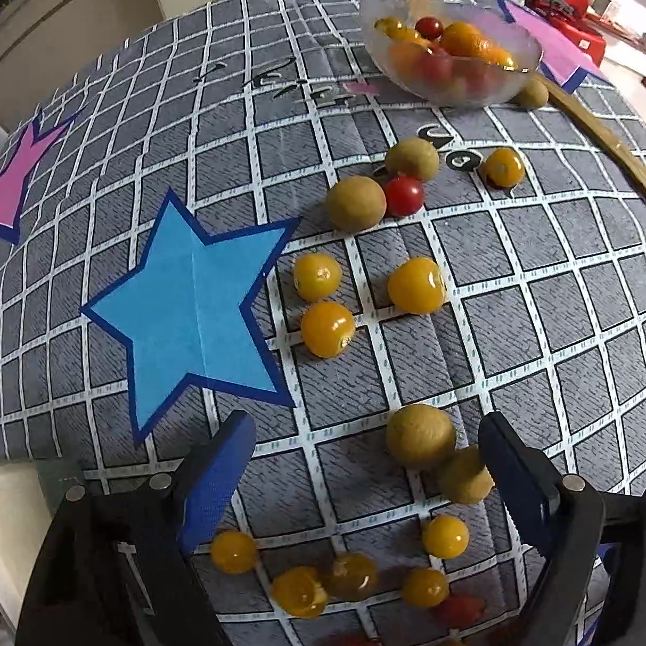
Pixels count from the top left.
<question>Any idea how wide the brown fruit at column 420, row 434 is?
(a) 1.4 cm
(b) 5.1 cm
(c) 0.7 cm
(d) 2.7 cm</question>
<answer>d</answer>
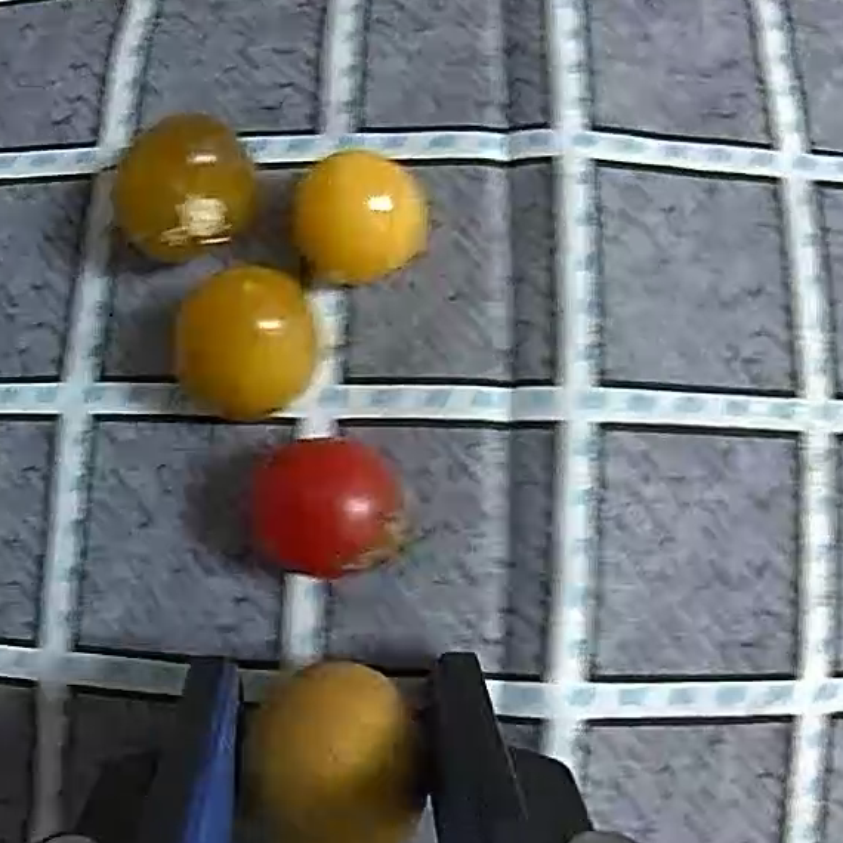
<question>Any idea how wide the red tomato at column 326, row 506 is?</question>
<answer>2.1 cm.</answer>
